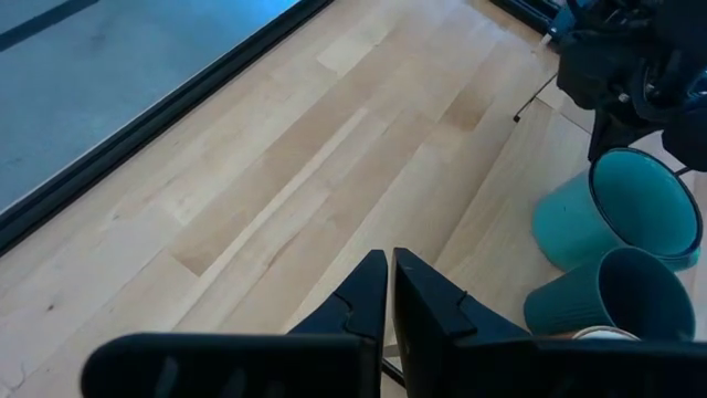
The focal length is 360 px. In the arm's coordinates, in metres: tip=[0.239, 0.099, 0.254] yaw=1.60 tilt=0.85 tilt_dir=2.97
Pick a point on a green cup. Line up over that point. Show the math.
Green cup: at (622, 293)
Where the gripper would land: (308, 349)
Error right in the picture ≈ 0.257 m
Error up in the picture ≈ 0.037 m
Picture right, in the arm's axes = (cos(yaw), sin(yaw)) = (cos(1.60), sin(1.60)) = (-0.029, 1.000)
Picture up, in the arm's axes = (-sin(yaw), cos(yaw)) = (-1.000, -0.029)
Move = error right × picture right + error up × picture up = 0.257 × (-0.029, 1.000) + 0.037 × (-1.000, -0.029) = (-0.044, 0.256) m
Target = tip + move = (0.239, 0.099) + (-0.044, 0.256) = (0.195, 0.355) m
Distance to move = √((-0.044)² + 0.256²) = 0.260 m
Lined up before the move (within 0.02 m)? 0.260 ≥ 0.02, so no
